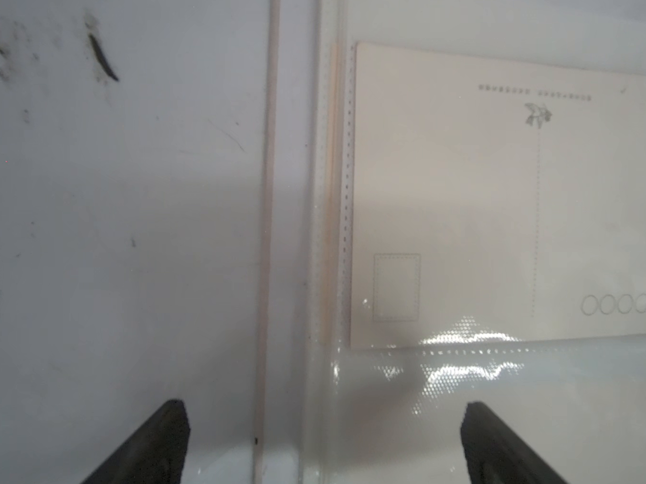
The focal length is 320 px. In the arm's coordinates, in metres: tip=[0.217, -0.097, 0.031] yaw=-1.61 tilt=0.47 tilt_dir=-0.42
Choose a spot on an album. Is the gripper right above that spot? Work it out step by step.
Album: at (575, 383)
Spot straight below the gripper: (323, 389)
Offset right in the picture ≈ 0.097 m
Offset up in the picture ≈ -0.002 m
Picture right, in the arm's axes = (cos(yaw), sin(yaw)) = (cos(-1.61), sin(-1.61)) = (-0.039, -0.999)
Picture up, in the arm's axes = (-sin(yaw), cos(yaw)) = (0.999, -0.039)
Move = offset right × picture right + offset up × picture up = 0.097 × (-0.039, -0.999) + (-0.002) × (0.999, -0.039) = (-0.006, -0.097) m
New position = tip + move = (0.217, -0.097) + (-0.006, -0.097) = (0.211, -0.194) m
Distance to move = √((-0.006)² + (-0.097)²) = 0.097 m
Lined up (within 0.02 m)? 0.097 ≥ 0.02, so no
